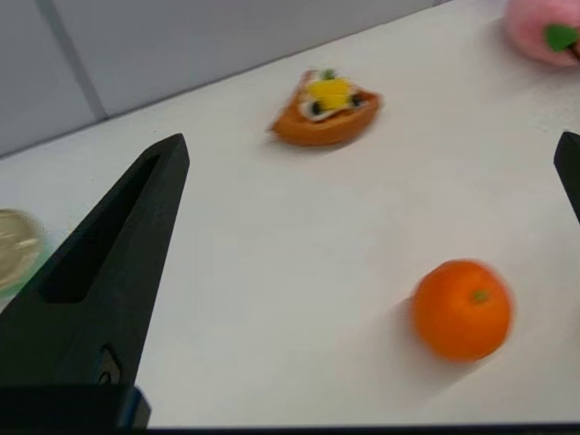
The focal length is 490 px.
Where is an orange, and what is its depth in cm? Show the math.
Location: (460, 301)
Edges: (432, 271), (492, 351)
Apparent size = √((492 − 432)² + (351 − 271)²) = 100 px
Real size ≈ 7.0 cm
Distance from the camera = focal length × real size ÷ apparent size = 490 × 7.0 ÷ 100 = 34.3 cm
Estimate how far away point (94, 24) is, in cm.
38.2
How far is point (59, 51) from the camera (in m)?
0.384
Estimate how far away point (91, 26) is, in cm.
38.3
